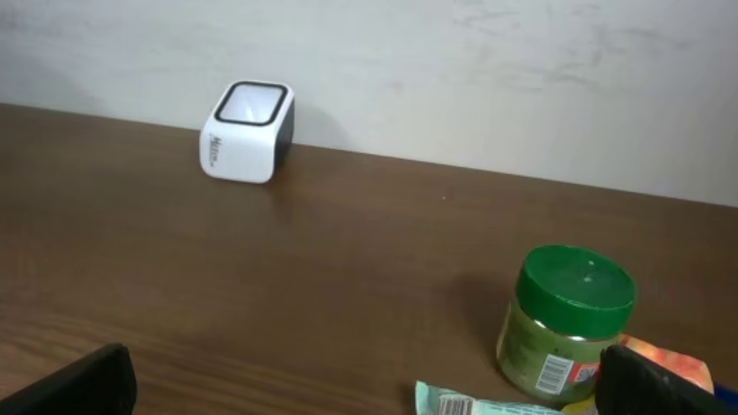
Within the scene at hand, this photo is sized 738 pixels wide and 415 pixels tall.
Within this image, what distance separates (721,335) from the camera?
37.1 centimetres

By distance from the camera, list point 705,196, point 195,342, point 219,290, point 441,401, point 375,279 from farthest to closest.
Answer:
1. point 705,196
2. point 375,279
3. point 219,290
4. point 195,342
5. point 441,401

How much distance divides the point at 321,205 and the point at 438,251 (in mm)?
141

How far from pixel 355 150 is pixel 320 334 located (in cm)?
35.4

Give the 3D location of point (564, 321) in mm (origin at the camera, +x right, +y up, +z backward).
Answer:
(112, -65, -263)

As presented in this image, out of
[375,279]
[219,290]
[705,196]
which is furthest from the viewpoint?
[705,196]

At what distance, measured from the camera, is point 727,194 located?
1.899 feet

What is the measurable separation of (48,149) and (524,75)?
0.612 m

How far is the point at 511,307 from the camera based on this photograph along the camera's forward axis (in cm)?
29.8

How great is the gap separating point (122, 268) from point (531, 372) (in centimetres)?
33.0

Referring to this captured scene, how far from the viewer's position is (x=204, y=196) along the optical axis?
0.498 meters

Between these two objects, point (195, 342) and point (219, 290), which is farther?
point (219, 290)

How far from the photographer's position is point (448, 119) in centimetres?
59.9

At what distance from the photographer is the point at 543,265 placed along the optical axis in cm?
28.5

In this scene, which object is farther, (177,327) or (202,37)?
(202,37)

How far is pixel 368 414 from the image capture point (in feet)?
0.923

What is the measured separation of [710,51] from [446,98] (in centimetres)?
29.2

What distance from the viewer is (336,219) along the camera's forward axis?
479 mm

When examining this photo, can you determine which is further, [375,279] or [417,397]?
[375,279]

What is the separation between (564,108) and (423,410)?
1.437 ft

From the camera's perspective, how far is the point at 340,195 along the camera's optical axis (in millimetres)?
527

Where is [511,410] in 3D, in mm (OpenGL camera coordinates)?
(75, -107, -241)

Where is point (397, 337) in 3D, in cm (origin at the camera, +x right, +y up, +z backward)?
(2.1, -9.7, -34.0)
